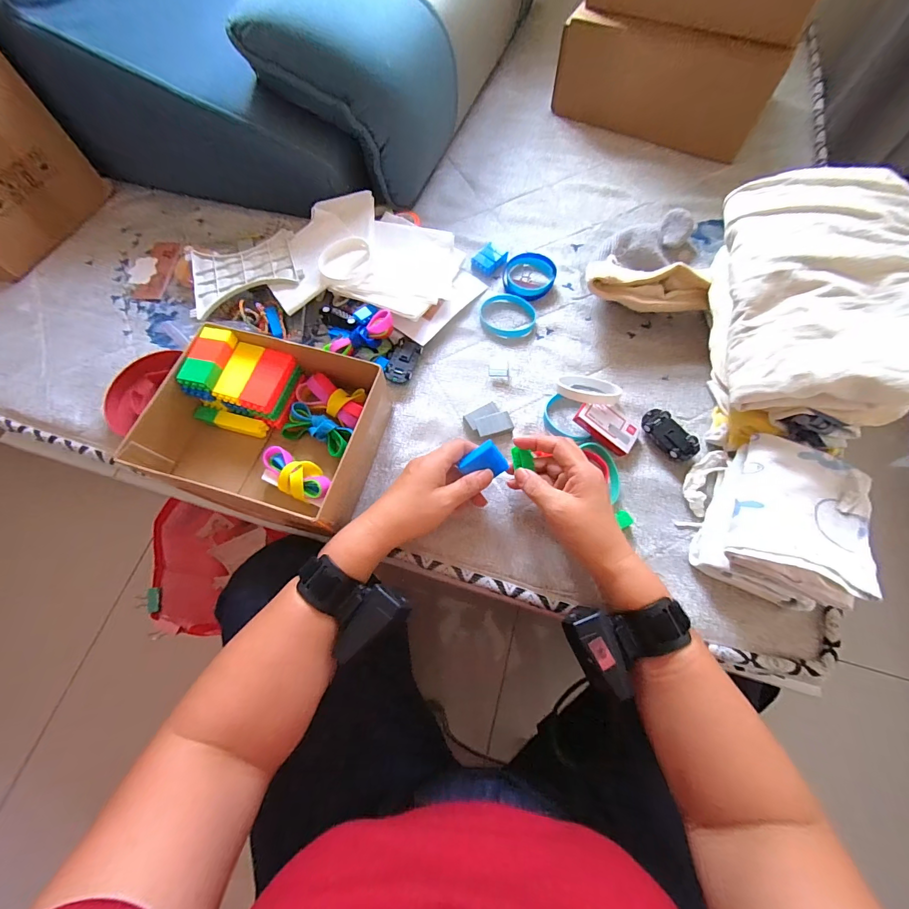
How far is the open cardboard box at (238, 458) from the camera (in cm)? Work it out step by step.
Opposite edges: (161, 386), (373, 465)
Real span ≈ 24.1 cm
Apparent span = √((373 − 161)² + (465 − 386)²) = 226 px
Focal length ≈ 390 px
Distance from the camera = focal length × real span ÷ apparent span = 390 × 24.1 ÷ 226 = 41.6 cm
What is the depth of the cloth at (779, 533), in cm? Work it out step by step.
Opposite edges: (679, 525), (870, 524)
Real span ≈ 17.5 cm
Apparent span = √((870 − 679)² + (525 − 524)²) = 191 px
Distance from the camera = focal length × real span ÷ apparent span = 390 × 17.5 ÷ 191 = 35.7 cm
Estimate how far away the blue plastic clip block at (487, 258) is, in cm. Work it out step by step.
Opposite edges: (492, 243), (474, 272)
Real span ≈ 4.7 cm
Apparent span = √((492 − 474)² + (272 − 243)²) = 34 px
Distance from the camera = focal length × real span ÷ apparent span = 390 × 4.7 ÷ 34 = 53.9 cm
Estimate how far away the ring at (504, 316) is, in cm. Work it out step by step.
Opposite edges: (479, 316), (536, 316)
Real span ≈ 7.3 cm
Apparent span = 536 − 479 = 57 px
Distance from the camera = focal length × real span ÷ apparent span = 390 × 7.3 ÷ 57 = 49.9 cm
